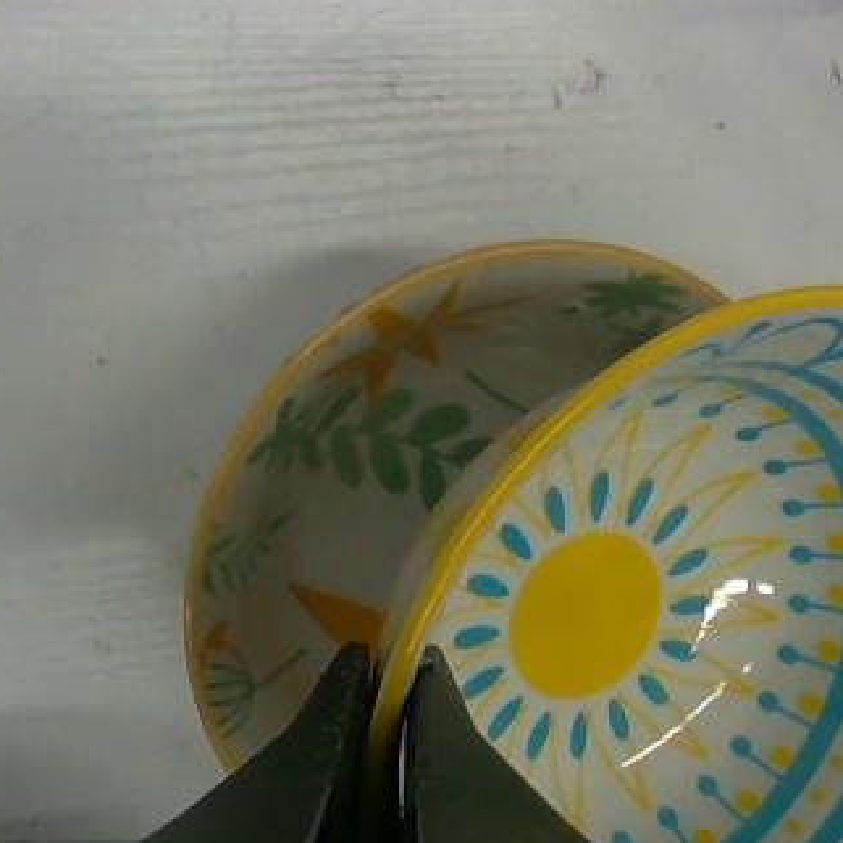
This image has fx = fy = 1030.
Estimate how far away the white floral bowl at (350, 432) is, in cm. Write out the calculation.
Physical span ~ 8.9 cm
Edge pixels: (183, 643), (595, 241)
Span in pixels = sqrt((595 - 183)**2 + (643 - 241)**2) = 576 px
Depth = focal length * physical span / span in pixels = 1030 * 8.9 / 576 = 15.9 cm
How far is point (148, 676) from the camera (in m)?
0.214
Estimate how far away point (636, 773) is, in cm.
18.9
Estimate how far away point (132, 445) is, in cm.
19.9
